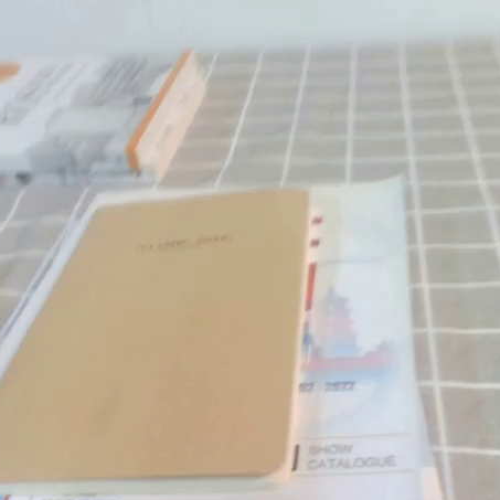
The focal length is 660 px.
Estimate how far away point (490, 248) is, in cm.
41.1
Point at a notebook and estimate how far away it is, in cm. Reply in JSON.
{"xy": [150, 381], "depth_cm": 30.2}
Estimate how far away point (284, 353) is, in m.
0.310
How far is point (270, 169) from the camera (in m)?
0.502
